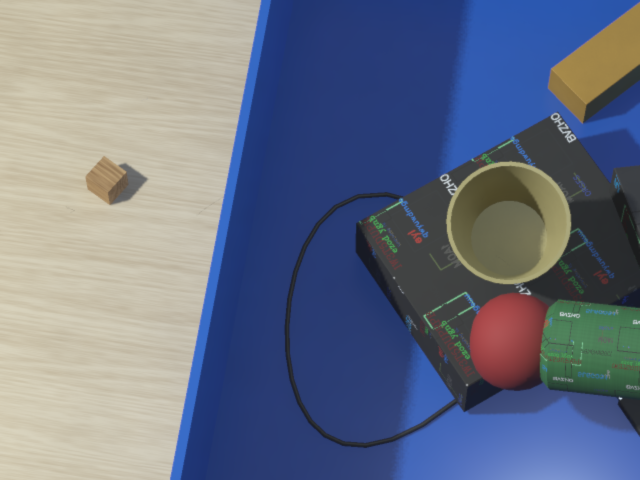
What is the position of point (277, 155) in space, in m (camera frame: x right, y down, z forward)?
(-0.034, -0.068, 2.086)

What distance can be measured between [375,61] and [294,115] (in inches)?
3.26

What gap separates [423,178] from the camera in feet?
6.816

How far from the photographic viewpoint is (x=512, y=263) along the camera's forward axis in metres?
1.973

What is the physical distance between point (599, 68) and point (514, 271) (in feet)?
0.688

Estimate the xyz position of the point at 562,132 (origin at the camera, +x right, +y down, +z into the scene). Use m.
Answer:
(0.190, -0.084, 2.029)

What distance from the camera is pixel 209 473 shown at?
197.3 cm

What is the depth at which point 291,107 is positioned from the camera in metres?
2.105

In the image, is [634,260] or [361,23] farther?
[361,23]

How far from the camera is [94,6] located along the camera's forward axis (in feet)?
7.047

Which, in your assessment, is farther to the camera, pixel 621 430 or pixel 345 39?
pixel 345 39

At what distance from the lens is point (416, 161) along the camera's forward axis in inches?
82.05

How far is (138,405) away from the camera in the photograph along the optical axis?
1.999 metres

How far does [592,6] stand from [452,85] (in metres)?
0.139

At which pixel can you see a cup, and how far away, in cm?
(508, 222), 197.8 cm

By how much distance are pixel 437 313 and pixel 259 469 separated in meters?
0.181

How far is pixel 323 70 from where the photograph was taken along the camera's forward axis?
2119 millimetres
